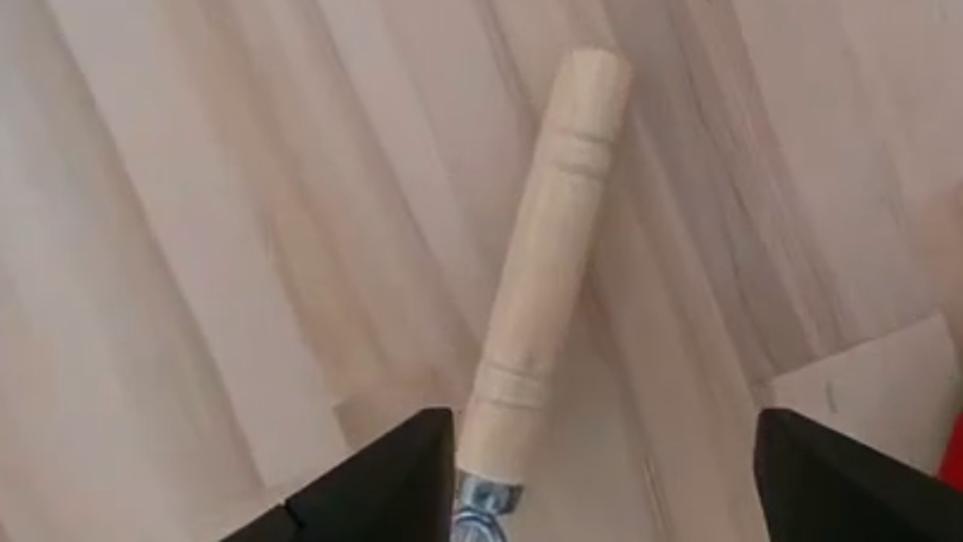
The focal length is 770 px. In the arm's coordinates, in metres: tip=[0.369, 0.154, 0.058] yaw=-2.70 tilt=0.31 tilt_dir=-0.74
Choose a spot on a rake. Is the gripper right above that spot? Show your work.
Rake: at (533, 272)
Where the gripper would land: (622, 382)
Gap right in the picture ≈ -0.018 m
Gap up in the picture ≈ 0.025 m
Picture right, in the arm's axes = (cos(yaw), sin(yaw)) = (cos(-2.70), sin(-2.70)) = (-0.904, -0.427)
Picture up, in the arm's axes = (-sin(yaw), cos(yaw)) = (0.427, -0.904)
Move = gap right × picture right + gap up × picture up = -0.018 × (-0.904, -0.427) + 0.025 × (0.427, -0.904) = (0.027, -0.015) m
Goal = tip + move = (0.369, 0.154) + (0.027, -0.015) = (0.396, 0.139) m
Distance to move = √(0.027² + (-0.015)²) = 0.031 m
Lined up (within 0.02 m)? 0.031 ≥ 0.02, so no
